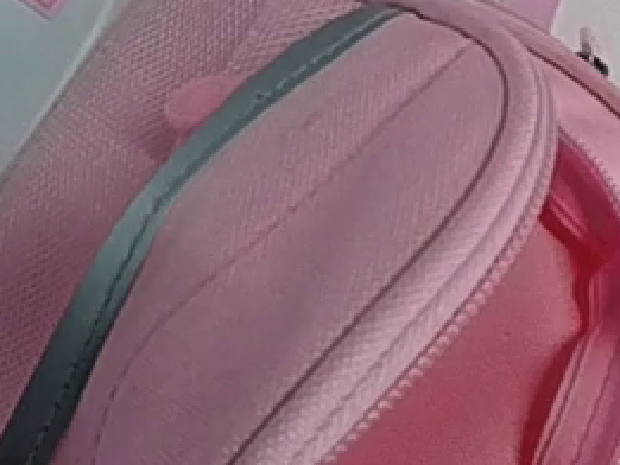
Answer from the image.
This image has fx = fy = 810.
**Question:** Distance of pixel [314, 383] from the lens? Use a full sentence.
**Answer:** Pixel [314, 383] sits 98 mm from the camera.

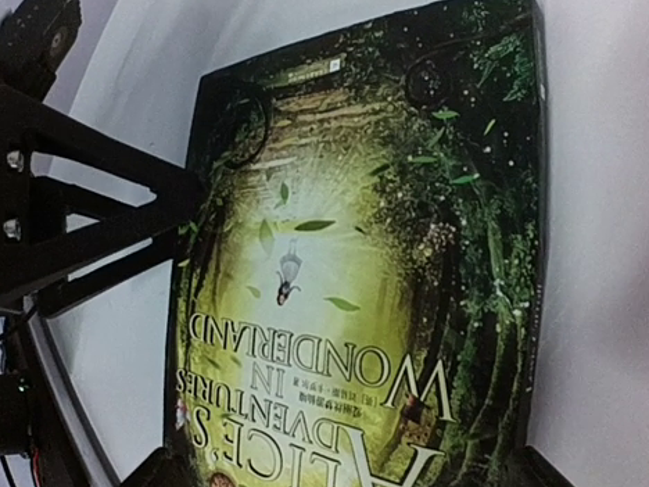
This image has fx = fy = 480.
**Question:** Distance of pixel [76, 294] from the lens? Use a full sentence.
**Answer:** Pixel [76, 294] sits 201 mm from the camera.

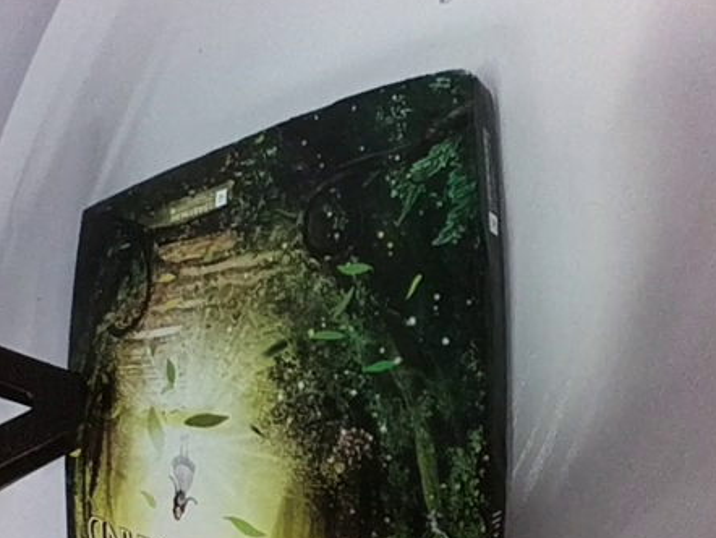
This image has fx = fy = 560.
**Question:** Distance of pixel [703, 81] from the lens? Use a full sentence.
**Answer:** Pixel [703, 81] sits 87 mm from the camera.

